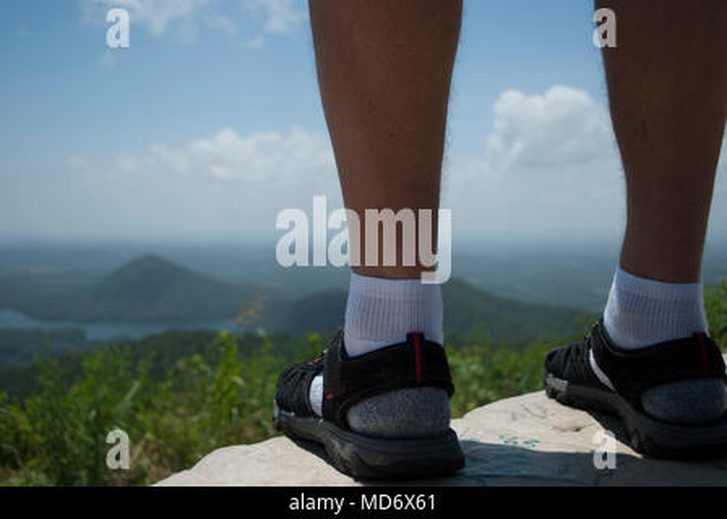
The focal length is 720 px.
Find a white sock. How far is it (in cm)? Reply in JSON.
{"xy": [385, 318], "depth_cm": 61.8}
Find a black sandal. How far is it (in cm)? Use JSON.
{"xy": [357, 390], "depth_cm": 61.6}
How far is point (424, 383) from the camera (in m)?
0.609
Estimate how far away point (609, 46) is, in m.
0.688
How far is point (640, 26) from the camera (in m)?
0.661
